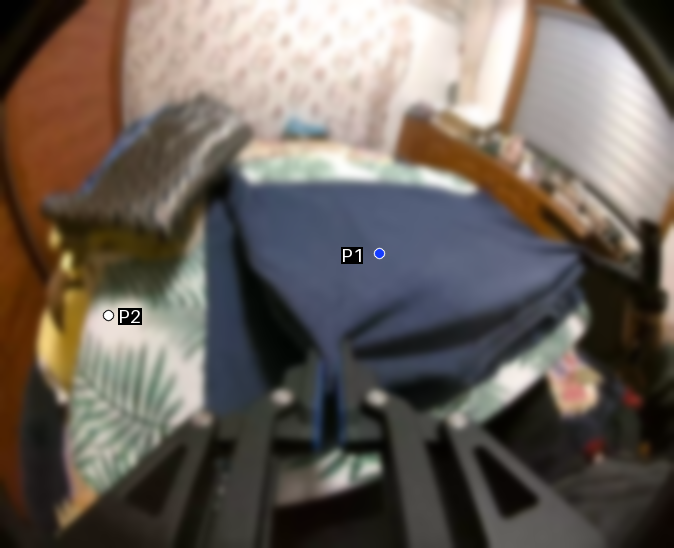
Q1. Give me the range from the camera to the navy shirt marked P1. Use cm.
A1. 22.6 centimetres

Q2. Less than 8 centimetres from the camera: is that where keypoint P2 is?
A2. no

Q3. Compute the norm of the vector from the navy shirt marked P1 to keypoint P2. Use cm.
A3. 24.1 centimetres

